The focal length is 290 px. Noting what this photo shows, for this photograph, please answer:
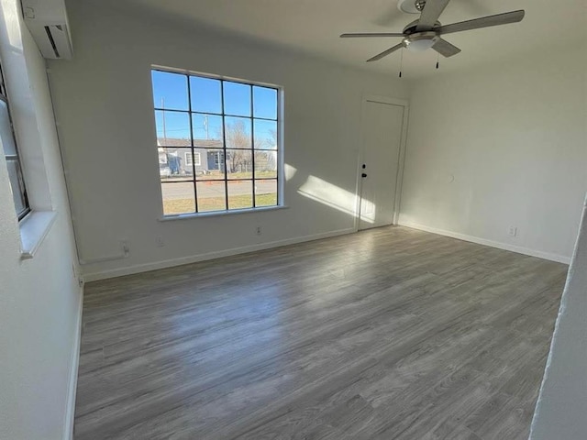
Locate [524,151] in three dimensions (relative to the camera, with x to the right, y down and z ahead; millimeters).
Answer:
(3062, -907, 3844)

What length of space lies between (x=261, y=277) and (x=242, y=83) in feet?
7.76

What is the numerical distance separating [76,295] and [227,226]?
66.8 inches

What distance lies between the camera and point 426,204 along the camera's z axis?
5.09 metres

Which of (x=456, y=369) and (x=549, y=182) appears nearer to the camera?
(x=456, y=369)

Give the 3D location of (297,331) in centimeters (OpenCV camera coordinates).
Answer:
(3, 83, 216)

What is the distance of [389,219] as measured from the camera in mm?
5496

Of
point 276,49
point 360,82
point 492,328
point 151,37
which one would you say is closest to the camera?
point 492,328

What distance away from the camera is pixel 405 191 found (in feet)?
17.7

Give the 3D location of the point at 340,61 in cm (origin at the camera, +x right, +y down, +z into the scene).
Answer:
(66, -221, 405)

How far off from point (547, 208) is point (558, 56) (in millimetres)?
1822

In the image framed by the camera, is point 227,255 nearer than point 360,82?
Yes

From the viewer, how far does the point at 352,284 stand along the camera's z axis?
296 cm

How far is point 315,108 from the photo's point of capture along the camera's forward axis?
4102 millimetres

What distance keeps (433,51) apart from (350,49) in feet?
3.33

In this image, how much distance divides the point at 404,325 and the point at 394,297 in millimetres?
465

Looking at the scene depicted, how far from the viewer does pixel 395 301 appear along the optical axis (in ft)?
8.63

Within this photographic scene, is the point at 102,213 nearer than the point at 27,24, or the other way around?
the point at 27,24

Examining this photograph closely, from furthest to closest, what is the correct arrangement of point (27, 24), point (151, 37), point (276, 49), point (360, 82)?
point (360, 82) → point (276, 49) → point (151, 37) → point (27, 24)

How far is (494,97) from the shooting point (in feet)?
13.3

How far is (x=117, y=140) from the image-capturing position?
2.86 metres

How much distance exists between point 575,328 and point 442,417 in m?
1.38

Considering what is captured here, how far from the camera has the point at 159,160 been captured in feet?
10.3
